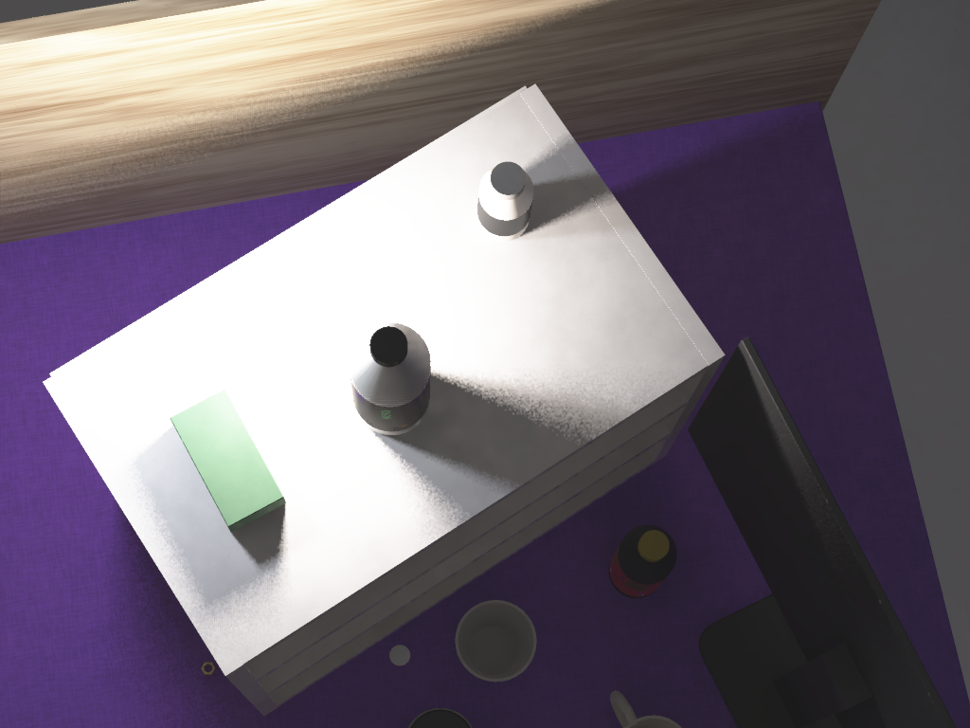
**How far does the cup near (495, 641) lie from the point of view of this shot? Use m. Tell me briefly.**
Roughly 2.2 m from the viewpoint.

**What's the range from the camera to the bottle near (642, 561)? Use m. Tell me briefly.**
It's roughly 2.0 m from the lens.

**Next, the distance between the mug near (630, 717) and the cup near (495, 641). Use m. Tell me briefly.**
The distance is about 0.2 m.

